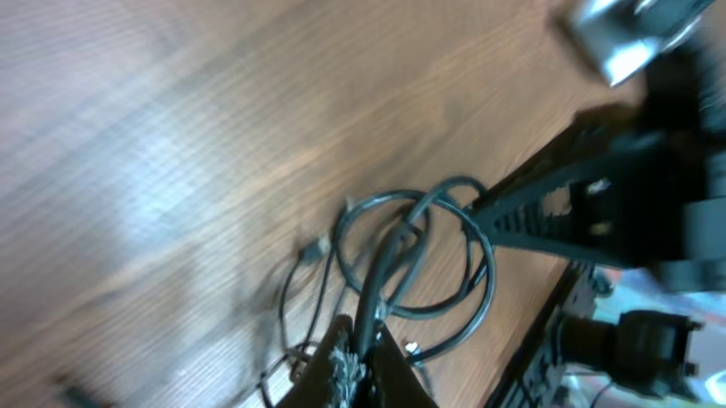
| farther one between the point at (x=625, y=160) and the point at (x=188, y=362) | The point at (x=188, y=362) |
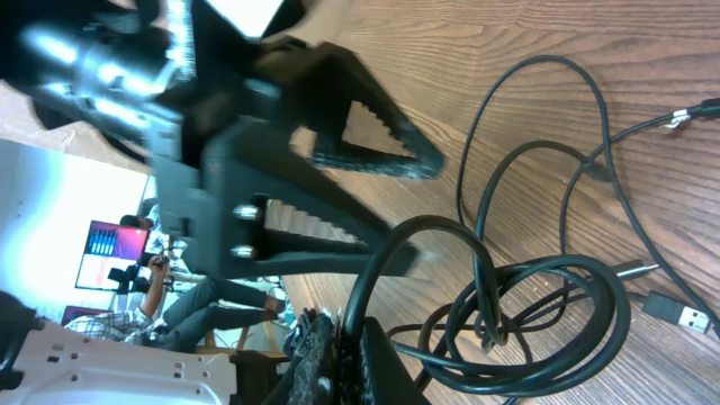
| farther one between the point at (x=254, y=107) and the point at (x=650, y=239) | The point at (x=650, y=239) |
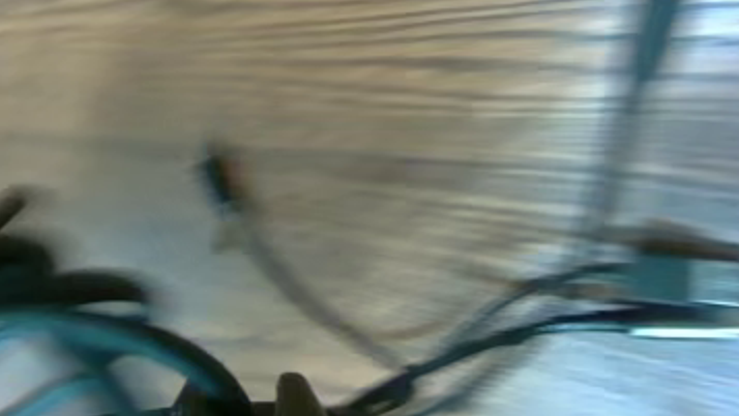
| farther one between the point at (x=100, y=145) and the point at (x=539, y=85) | The point at (x=100, y=145) |
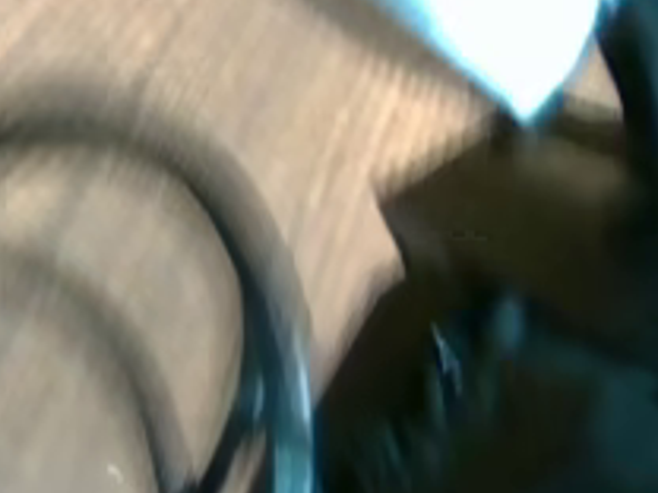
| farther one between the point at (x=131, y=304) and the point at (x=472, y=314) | The point at (x=131, y=304) |
